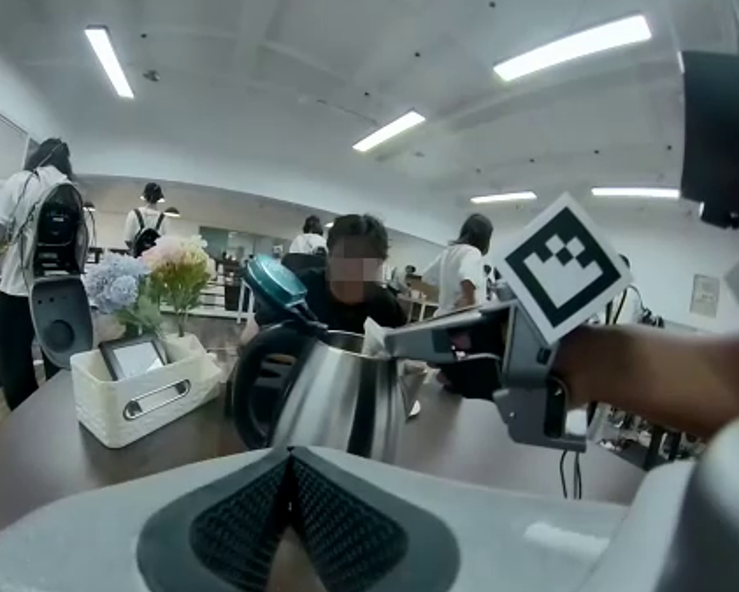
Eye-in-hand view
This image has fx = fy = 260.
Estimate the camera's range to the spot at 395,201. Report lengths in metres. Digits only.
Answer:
5.53
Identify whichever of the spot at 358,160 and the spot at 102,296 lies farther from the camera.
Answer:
spot at 358,160
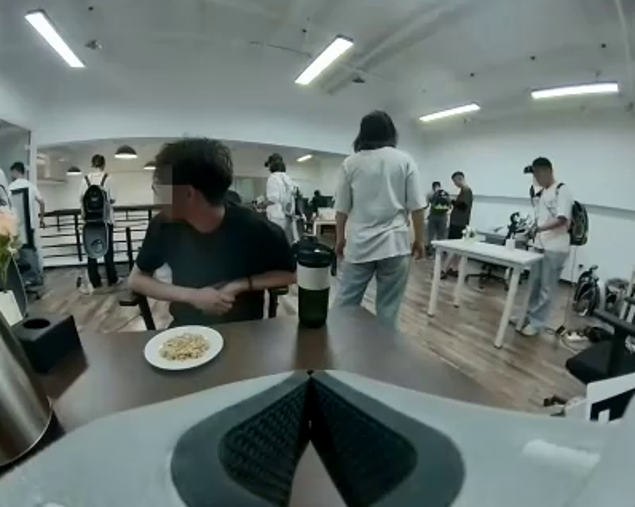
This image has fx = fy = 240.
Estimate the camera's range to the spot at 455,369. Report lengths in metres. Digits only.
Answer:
0.41
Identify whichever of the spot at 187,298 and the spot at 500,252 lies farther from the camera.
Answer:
spot at 500,252
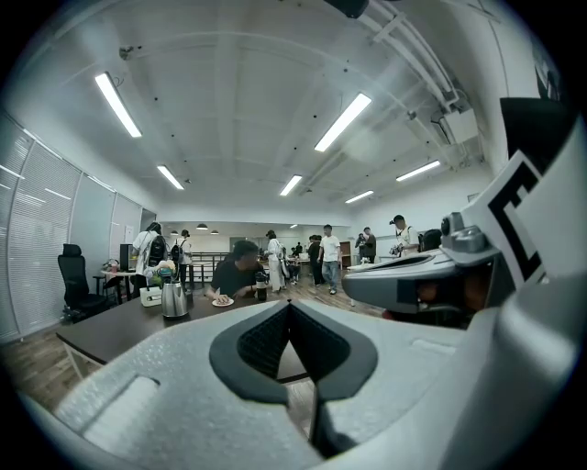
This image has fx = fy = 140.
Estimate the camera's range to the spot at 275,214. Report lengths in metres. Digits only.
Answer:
5.35
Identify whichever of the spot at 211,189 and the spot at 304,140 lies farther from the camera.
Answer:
spot at 211,189
